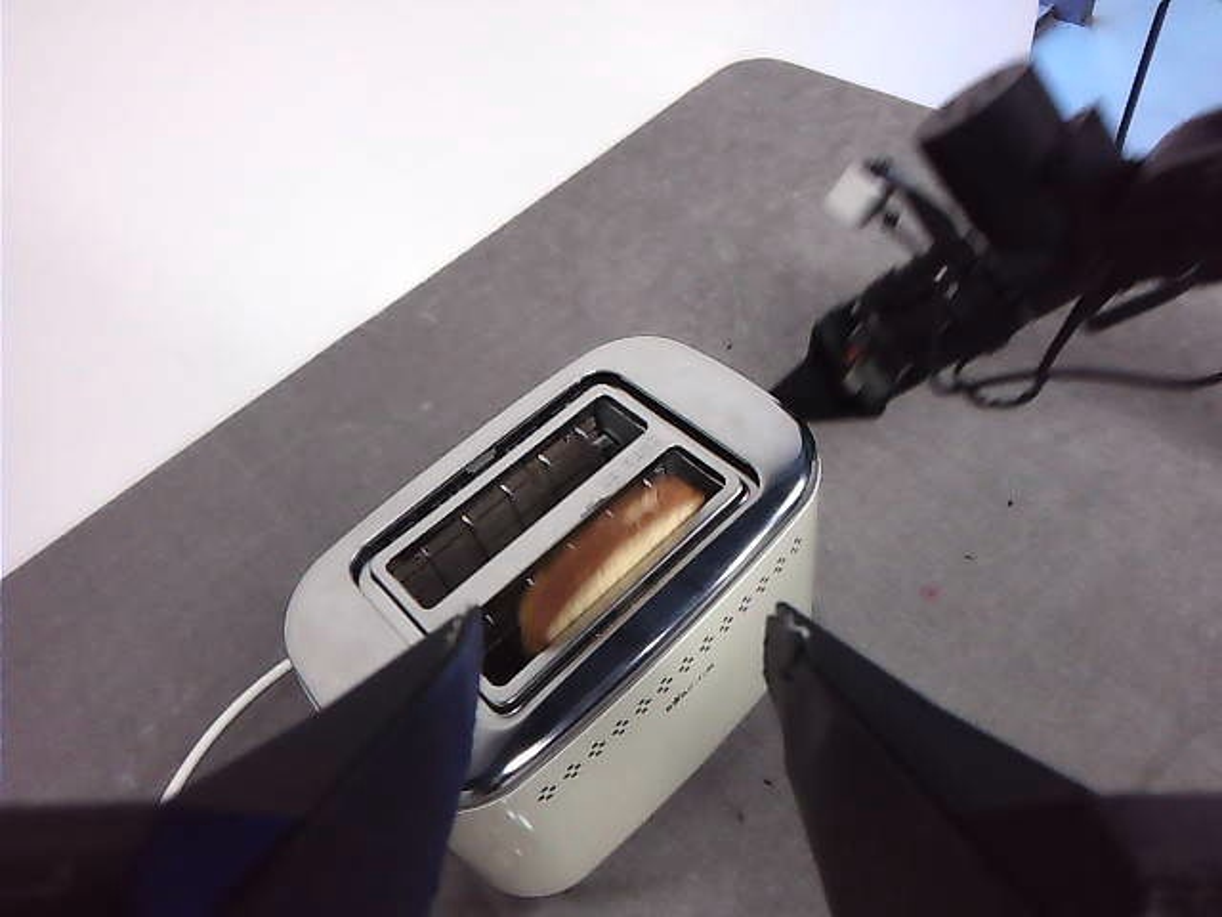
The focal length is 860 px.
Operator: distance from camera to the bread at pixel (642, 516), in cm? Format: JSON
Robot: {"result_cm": 40.2}
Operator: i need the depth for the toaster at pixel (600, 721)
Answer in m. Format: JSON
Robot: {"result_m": 0.359}
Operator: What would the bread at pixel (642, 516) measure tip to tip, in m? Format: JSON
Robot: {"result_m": 0.104}
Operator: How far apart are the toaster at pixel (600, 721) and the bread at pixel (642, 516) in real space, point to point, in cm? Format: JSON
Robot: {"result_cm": 9.4}
